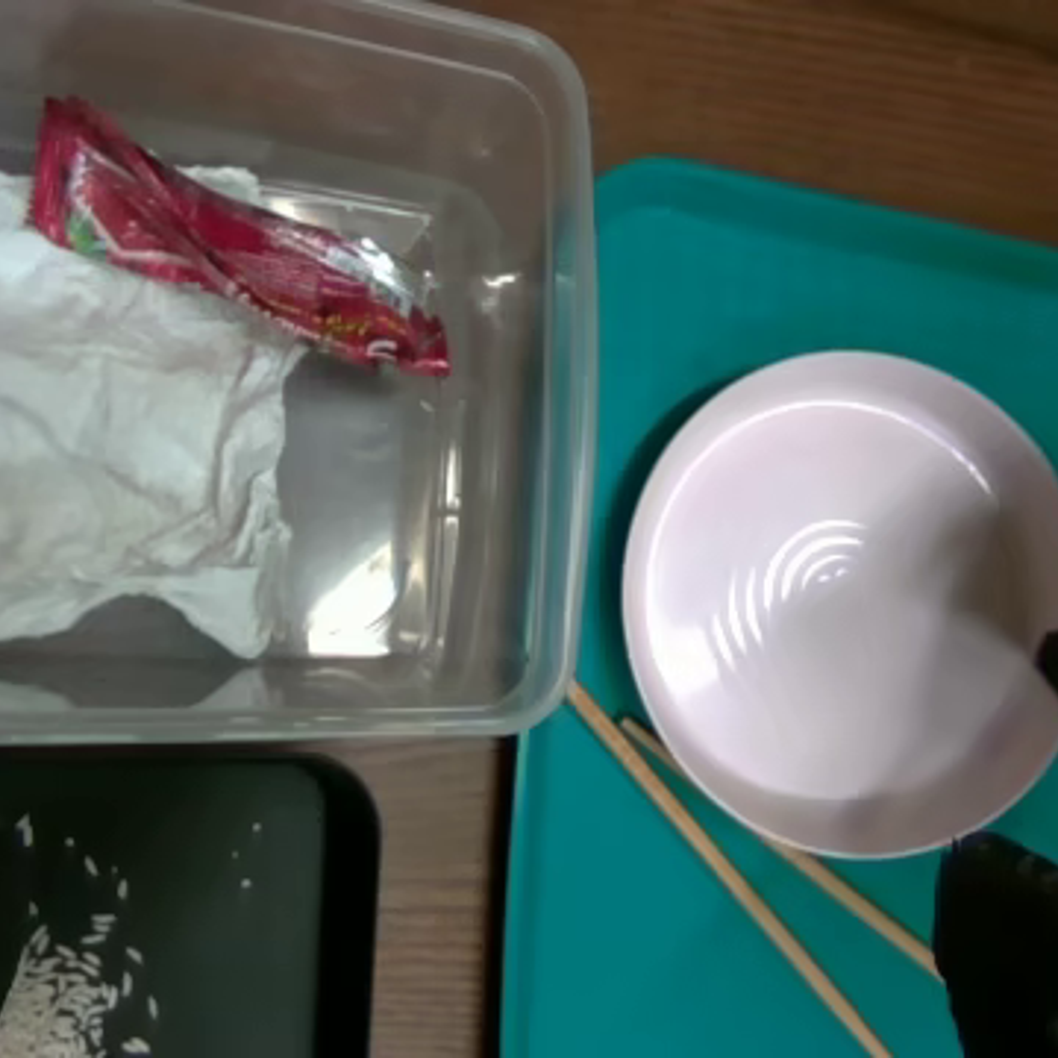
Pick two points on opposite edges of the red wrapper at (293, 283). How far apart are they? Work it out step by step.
Physical size ≈ 13.2 cm
Endpoints: (38, 157), (447, 359)
Size in the image = √((447 - 38)² + (359 - 157)²) = 456 px
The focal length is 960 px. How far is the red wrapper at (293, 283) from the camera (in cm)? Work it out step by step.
Distance = focal length · physical size / size in the image = 960 · 13.2 / 456 = 27.8 cm
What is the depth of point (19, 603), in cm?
27.9
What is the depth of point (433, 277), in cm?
34.3
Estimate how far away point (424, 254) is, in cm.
34.3
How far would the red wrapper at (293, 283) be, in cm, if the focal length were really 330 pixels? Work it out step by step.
Distance = focal length · physical size / size in the image = 330 · 13.2 / 456 = 9.6 cm
